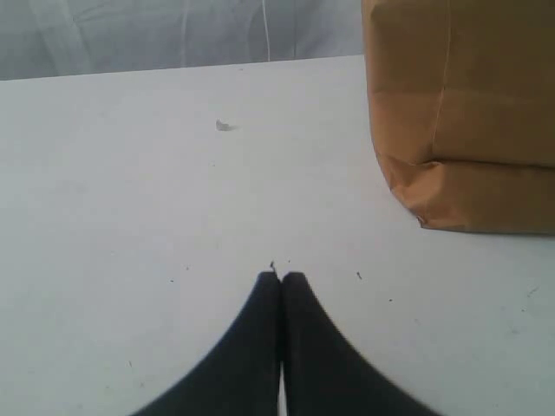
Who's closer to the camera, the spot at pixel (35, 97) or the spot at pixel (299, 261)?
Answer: spot at pixel (299, 261)
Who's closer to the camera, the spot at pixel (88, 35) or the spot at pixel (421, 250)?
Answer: spot at pixel (421, 250)
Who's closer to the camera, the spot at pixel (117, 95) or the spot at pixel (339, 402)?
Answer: spot at pixel (339, 402)
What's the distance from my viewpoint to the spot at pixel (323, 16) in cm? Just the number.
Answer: 76.1
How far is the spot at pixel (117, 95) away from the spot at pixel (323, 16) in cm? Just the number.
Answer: 38.1
